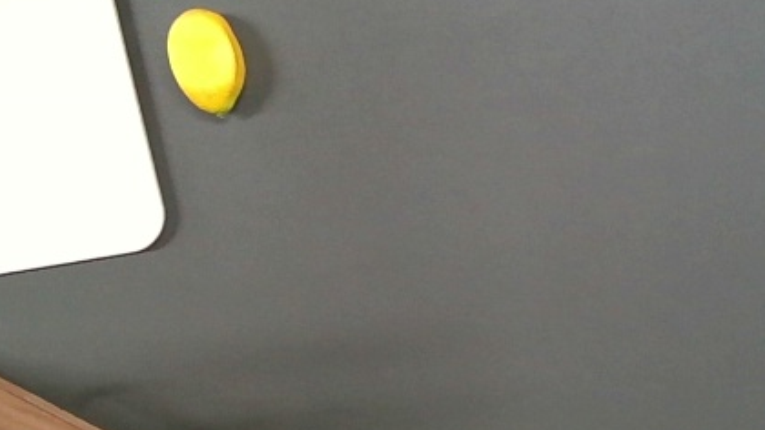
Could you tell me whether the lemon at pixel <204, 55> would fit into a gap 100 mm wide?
yes

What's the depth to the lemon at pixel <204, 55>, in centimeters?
approx. 55.8 cm

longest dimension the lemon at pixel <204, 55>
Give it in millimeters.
approx. 83 mm

